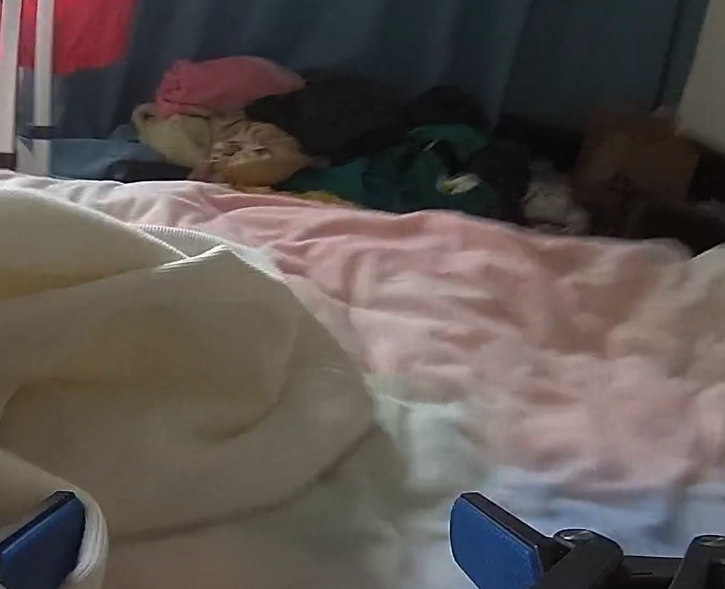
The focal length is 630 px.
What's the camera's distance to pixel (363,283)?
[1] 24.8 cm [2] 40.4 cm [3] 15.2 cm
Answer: 2
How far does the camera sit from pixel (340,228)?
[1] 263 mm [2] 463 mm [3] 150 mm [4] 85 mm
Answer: 2
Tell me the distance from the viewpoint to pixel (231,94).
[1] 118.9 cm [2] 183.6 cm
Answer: 1
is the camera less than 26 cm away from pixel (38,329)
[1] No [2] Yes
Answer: 2
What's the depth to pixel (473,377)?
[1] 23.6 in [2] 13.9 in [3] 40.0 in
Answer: 2
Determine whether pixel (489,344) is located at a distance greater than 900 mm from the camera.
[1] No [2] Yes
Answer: 1
